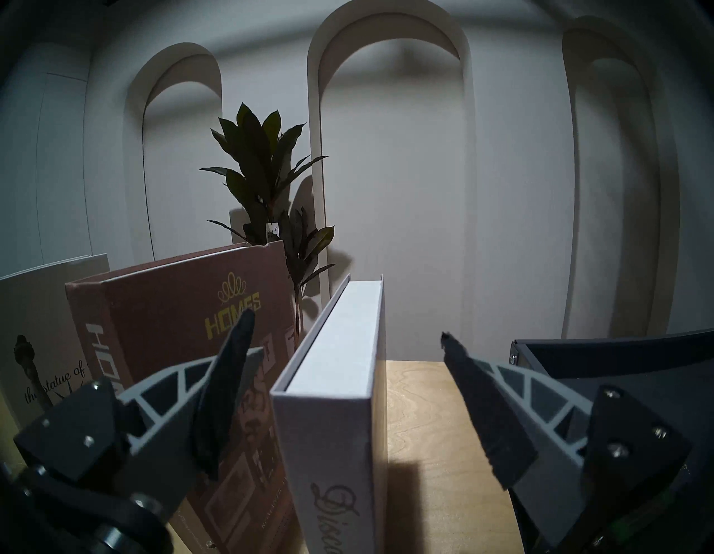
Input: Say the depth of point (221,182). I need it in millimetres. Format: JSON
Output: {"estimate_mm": 1599}
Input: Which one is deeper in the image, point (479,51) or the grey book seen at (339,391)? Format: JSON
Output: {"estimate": "point (479,51)"}
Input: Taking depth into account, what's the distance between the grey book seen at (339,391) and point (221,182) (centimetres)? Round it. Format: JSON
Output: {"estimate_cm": 183}
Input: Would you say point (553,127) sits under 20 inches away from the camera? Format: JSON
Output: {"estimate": false}
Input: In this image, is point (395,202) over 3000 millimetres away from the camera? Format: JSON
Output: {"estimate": false}
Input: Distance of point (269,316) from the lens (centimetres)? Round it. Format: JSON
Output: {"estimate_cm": 23}
